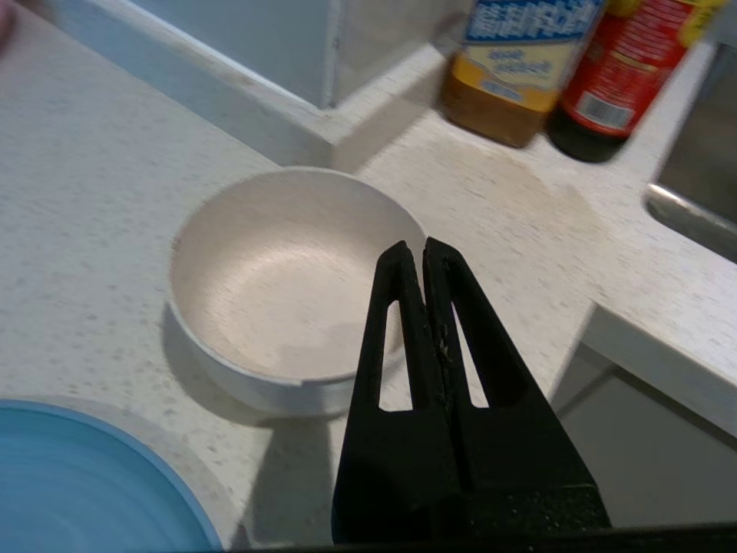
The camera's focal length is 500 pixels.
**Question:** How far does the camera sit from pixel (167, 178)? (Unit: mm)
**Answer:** The camera sees pixel (167, 178) at a depth of 302 mm.

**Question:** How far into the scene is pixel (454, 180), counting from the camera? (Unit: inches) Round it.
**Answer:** Pixel (454, 180) has a depth from the camera of 13 in.

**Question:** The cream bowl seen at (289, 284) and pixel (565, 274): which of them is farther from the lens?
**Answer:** Out of the cream bowl seen at (289, 284) and pixel (565, 274), the one further from the camera is pixel (565, 274).

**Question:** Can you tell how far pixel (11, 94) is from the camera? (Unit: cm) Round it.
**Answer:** Pixel (11, 94) appears at a camera distance of 33 cm.

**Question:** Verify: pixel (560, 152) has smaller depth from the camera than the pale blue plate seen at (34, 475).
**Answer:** No.

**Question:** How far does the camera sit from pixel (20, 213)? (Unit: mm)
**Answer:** The distance between the lens and pixel (20, 213) is 275 mm.

